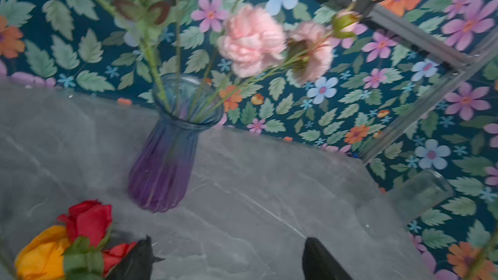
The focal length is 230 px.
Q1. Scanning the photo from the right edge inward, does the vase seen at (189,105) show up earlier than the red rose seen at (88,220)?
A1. yes

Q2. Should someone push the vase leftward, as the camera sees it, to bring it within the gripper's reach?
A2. no

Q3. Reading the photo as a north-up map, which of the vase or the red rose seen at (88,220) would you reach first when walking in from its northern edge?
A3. the vase

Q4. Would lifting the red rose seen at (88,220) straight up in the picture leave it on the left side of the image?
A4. yes

